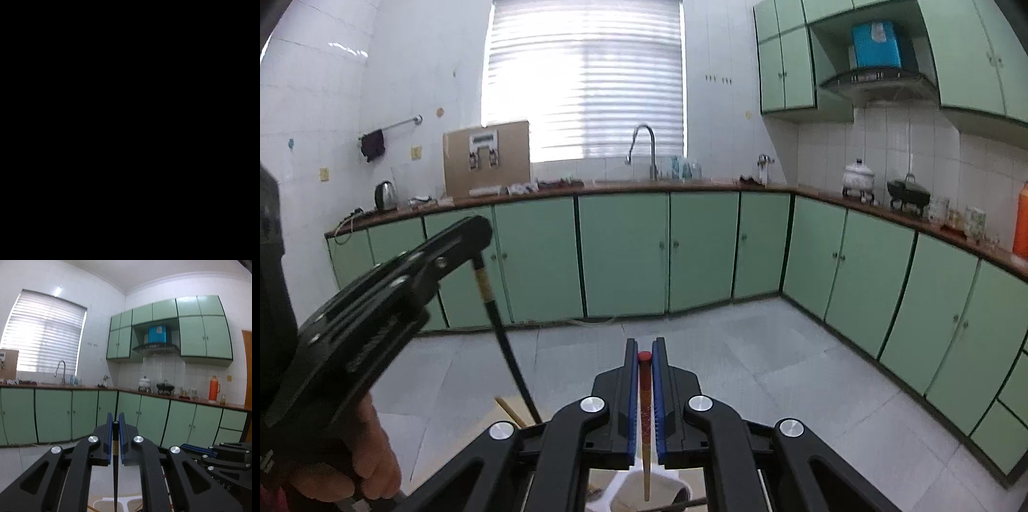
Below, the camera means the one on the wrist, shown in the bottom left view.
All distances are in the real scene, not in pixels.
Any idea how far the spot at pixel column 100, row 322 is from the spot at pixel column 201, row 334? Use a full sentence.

The distance of the spot at pixel column 100, row 322 from the spot at pixel column 201, row 334 is about 1.99 m.

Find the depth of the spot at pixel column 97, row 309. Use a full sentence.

The distance between the lens and the spot at pixel column 97, row 309 is 2.18 m.

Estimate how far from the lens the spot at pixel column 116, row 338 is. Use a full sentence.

The spot at pixel column 116, row 338 has a depth from the camera of 2.34 m.

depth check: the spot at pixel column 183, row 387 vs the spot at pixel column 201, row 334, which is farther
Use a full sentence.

Depth comparison of the spot at pixel column 183, row 387 and the spot at pixel column 201, row 334: the farther is the spot at pixel column 183, row 387.

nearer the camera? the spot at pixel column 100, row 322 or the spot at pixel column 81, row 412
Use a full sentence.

Between the spot at pixel column 81, row 412 and the spot at pixel column 100, row 322, the nearer to the camera turns out to be the spot at pixel column 81, row 412.

